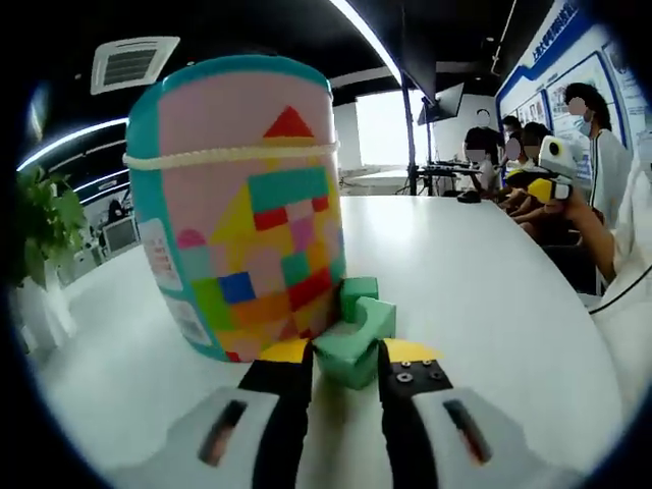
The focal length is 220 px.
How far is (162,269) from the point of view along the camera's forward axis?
4.16 inches

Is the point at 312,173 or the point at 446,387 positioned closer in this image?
the point at 446,387

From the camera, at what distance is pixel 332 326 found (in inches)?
6.80

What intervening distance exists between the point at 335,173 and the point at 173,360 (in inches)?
8.51

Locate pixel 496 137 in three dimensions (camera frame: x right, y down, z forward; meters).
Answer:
(2.160, -1.535, 2.090)

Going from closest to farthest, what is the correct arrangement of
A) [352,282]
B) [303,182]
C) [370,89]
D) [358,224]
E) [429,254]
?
[303,182], [352,282], [429,254], [358,224], [370,89]

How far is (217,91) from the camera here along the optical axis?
0.07 metres

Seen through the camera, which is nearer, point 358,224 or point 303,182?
point 303,182

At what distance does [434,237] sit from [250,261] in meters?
0.31

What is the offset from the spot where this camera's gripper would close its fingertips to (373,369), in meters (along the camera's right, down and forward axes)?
(0.023, 0.026, -0.006)

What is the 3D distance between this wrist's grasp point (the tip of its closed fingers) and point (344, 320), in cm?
5.3

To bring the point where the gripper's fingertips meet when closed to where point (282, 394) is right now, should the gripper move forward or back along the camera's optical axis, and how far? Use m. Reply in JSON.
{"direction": "back", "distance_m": 0.062}

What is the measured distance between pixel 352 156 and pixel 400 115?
148.7 cm

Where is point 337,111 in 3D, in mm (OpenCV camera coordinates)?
(-81, -3250, 4385)

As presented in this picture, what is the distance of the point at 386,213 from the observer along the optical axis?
1.732 ft

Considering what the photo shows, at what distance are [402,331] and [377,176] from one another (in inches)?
88.41

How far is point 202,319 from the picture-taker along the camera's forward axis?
0.12 m

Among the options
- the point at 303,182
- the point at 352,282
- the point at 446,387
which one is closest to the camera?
the point at 446,387

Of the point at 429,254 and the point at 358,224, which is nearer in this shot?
the point at 429,254

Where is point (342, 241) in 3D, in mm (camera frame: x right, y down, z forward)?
(1, -5, 183)

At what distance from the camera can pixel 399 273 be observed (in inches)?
9.65

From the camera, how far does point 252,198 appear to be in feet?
0.34

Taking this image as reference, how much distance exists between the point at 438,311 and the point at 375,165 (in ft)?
15.92

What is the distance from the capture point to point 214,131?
0.08m

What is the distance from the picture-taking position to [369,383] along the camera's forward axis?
11.6 centimetres

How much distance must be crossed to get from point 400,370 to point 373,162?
4.99 metres

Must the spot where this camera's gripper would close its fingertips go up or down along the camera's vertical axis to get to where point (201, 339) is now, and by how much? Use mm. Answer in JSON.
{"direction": "down", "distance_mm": 19}
